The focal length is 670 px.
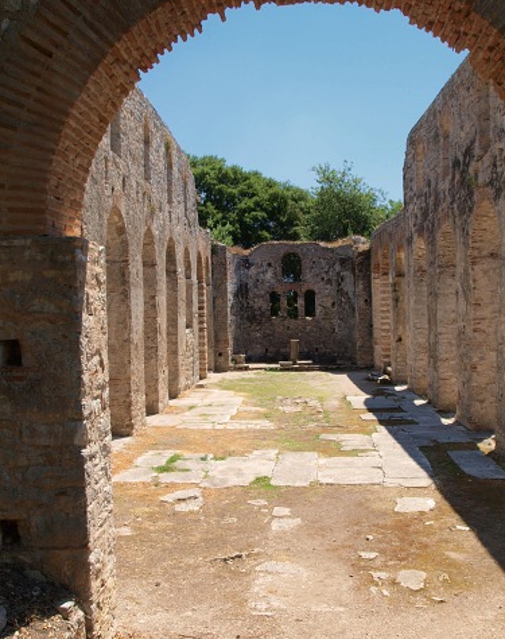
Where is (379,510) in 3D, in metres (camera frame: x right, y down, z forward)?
(1.53, 2.31, 7.92)

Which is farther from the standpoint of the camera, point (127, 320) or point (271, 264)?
point (271, 264)

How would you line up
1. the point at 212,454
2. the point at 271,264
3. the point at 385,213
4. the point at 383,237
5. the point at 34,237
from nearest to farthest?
1. the point at 34,237
2. the point at 212,454
3. the point at 383,237
4. the point at 271,264
5. the point at 385,213

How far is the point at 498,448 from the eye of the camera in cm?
1058

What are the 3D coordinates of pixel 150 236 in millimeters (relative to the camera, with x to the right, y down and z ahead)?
(-2392, -1930, 15939)

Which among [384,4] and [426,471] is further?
[426,471]

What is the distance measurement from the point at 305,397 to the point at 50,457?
46.2ft

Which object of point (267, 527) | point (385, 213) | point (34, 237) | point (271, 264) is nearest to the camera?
point (34, 237)

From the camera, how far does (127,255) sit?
13381mm

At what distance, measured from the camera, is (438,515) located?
25.0ft

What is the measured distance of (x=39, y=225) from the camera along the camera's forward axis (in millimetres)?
4580

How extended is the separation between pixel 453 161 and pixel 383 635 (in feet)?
35.8

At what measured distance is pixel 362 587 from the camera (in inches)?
231

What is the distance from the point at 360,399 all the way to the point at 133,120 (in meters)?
8.83

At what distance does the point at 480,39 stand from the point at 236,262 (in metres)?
27.3

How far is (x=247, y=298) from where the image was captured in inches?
1256

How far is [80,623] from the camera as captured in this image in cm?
446

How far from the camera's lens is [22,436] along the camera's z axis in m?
4.60

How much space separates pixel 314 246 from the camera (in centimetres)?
3082

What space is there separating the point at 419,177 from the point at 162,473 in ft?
36.9

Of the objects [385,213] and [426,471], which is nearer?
[426,471]

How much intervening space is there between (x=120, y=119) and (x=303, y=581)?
10028mm

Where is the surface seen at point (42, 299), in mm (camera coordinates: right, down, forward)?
(-1413, -127, 4583)
